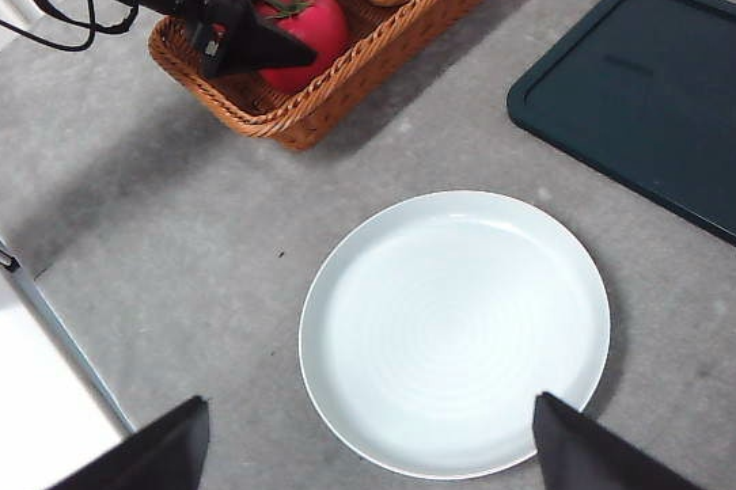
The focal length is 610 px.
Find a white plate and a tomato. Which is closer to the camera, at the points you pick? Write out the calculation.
White plate: at (321, 352), depth ≈ 38.6 cm
Tomato: at (313, 25), depth ≈ 46.5 cm
Depths: 38.6 < 46.5
Closer to the camera: white plate
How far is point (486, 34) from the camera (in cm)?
49.2
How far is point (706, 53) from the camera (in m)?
0.420
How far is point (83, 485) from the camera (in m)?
0.087
